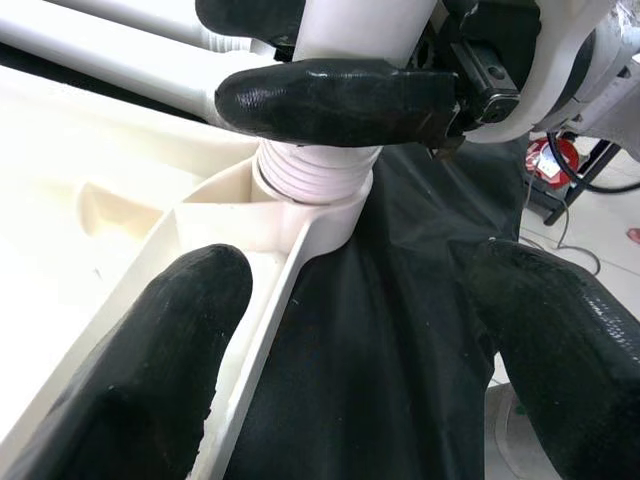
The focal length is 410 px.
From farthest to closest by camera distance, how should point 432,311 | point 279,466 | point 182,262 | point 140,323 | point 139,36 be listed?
point 139,36 > point 432,311 > point 279,466 > point 182,262 > point 140,323

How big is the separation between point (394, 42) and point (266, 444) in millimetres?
121

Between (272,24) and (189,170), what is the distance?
7.0cm

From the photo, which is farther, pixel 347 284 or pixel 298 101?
pixel 347 284

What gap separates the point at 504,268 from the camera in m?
0.085

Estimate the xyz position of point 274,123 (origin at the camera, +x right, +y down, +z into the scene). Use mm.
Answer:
(-13, -31, 107)

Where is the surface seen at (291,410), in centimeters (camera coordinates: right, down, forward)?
(-1.0, 5.4, 12.6)

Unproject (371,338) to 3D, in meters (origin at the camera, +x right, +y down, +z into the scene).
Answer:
(0.017, 0.036, 0.146)

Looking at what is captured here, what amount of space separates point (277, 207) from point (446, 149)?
0.063m

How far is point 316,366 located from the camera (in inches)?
5.37

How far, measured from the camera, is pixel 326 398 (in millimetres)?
130

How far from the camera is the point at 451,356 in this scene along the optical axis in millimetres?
147

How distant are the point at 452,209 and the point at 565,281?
139 mm

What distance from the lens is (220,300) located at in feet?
0.263

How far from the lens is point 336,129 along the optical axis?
0.112 metres

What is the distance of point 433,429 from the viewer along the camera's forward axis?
0.426 feet

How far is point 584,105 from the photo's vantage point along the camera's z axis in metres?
0.167

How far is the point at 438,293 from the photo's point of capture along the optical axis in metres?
0.164

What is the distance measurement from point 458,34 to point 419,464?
128 mm

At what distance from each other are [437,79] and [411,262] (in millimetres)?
82

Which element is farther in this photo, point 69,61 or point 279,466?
point 69,61

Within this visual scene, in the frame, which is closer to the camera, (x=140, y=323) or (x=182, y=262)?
(x=140, y=323)

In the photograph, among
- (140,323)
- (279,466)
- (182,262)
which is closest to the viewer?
(140,323)
